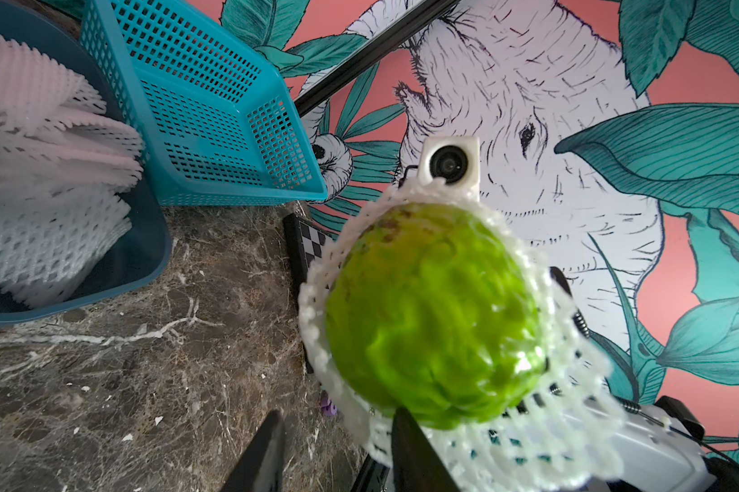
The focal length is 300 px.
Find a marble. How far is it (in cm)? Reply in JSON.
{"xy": [87, 418], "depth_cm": 24.7}
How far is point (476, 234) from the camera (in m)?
0.086
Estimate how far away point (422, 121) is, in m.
0.679
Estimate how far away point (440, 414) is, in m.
0.088
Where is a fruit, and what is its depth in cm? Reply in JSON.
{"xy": [435, 334], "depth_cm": 8.0}
